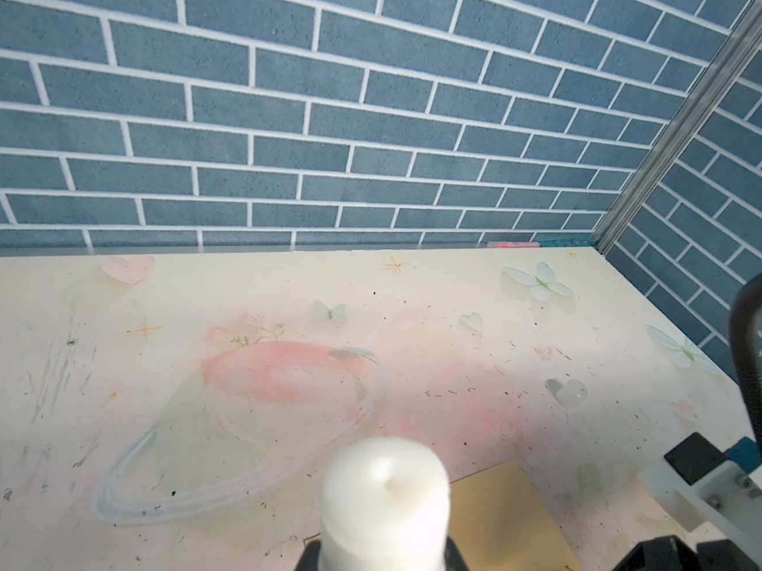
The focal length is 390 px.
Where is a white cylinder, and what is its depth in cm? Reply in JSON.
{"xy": [385, 487], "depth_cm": 6.6}
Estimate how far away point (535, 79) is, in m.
0.522
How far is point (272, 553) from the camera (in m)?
0.292
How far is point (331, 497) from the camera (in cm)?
6.6
